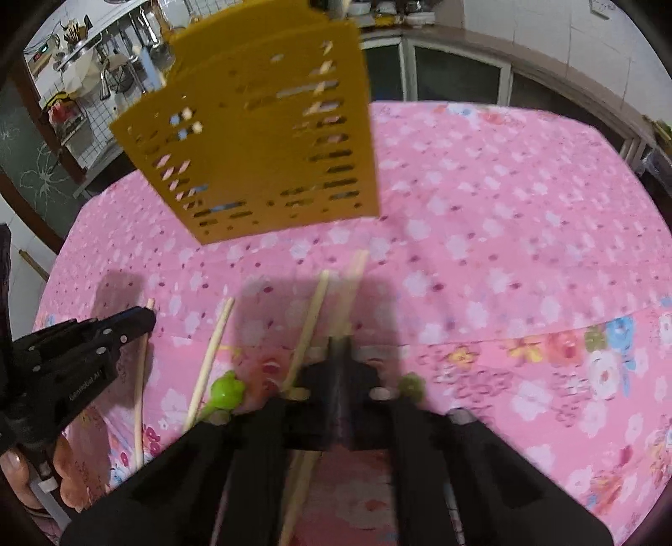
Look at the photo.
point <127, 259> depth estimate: 21.1 centimetres
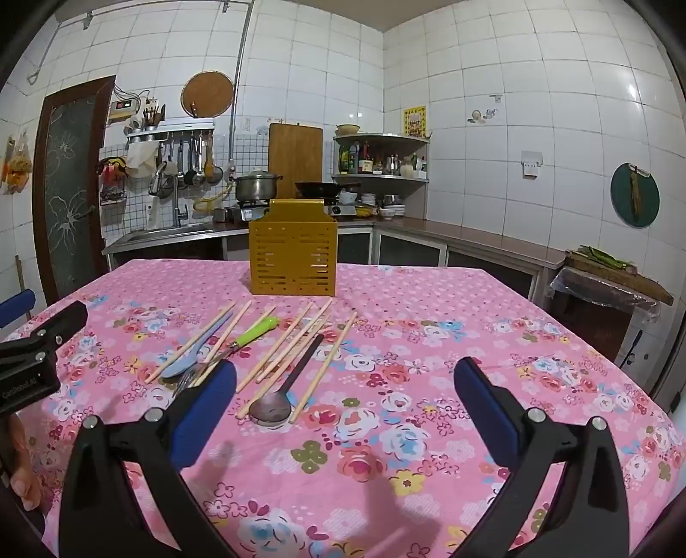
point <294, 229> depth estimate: 42.9 centimetres
